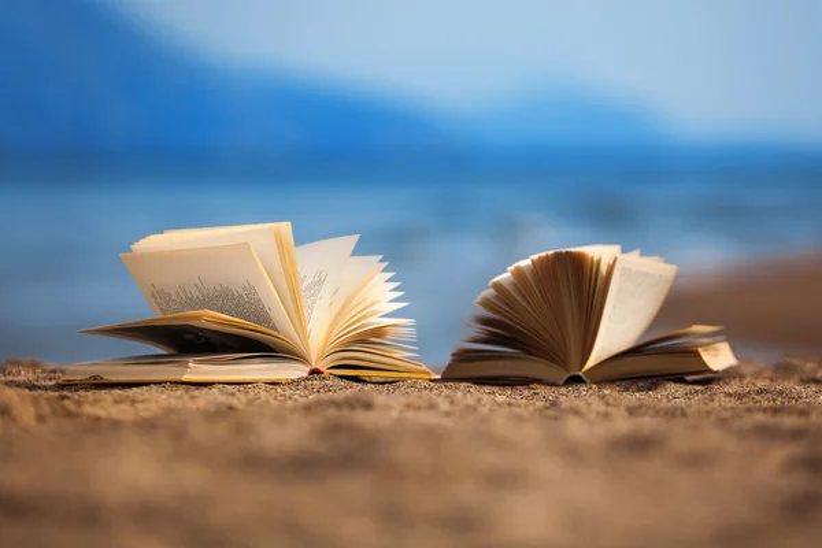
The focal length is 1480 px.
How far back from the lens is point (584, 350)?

About 103.1 centimeters from the camera.

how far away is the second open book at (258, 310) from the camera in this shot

96.8 centimeters from the camera.

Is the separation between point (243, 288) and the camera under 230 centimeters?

Yes

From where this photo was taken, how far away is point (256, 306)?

Depth: 96.7 centimeters.

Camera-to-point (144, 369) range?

That's 93.8 centimeters.

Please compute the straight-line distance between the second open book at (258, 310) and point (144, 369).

Approximately 8.4 centimeters.

